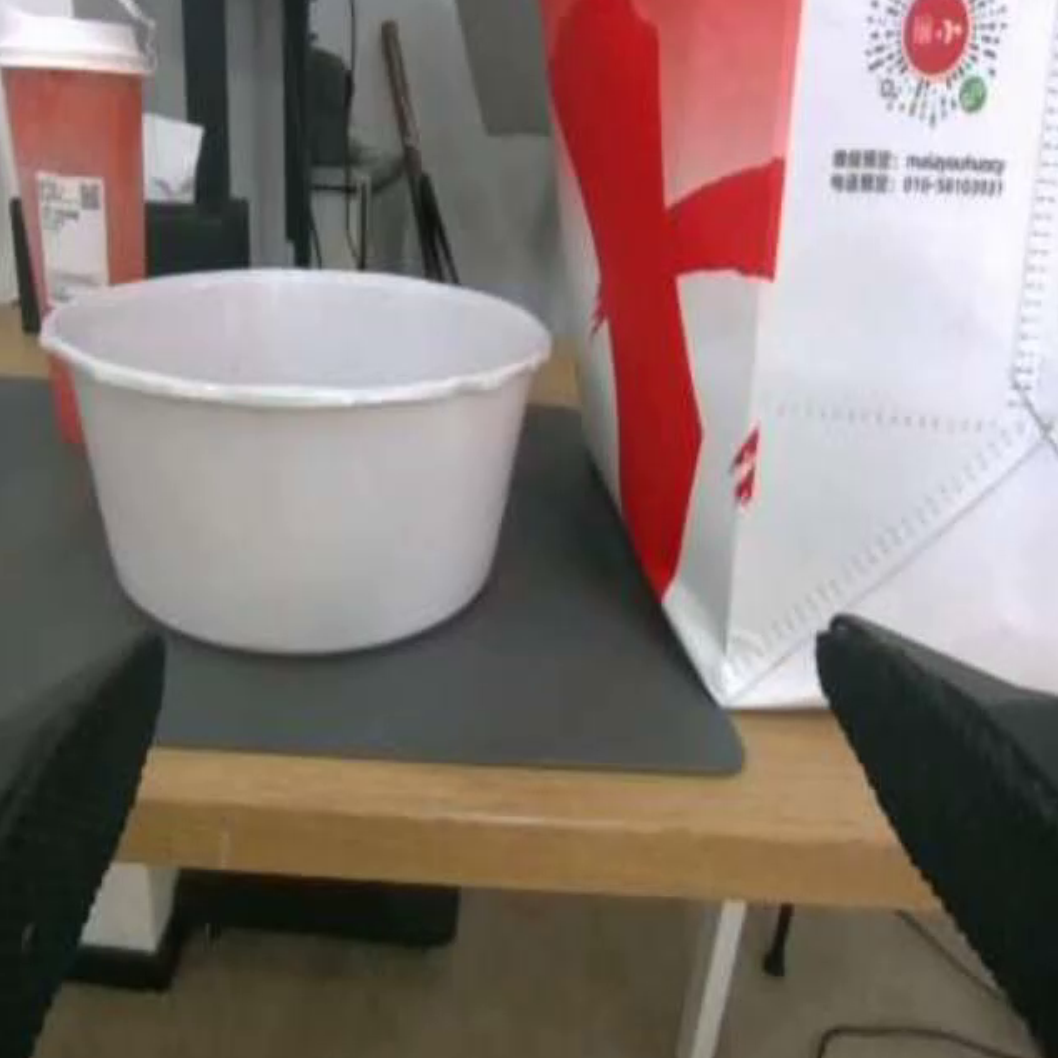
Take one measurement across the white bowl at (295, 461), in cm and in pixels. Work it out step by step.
Real span ≈ 18.2 cm
Edges: (89, 461), (515, 461)
Span in the image = 515 − 89 = 426 px
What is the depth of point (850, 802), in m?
0.286
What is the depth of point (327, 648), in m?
0.339
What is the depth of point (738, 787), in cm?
29.1
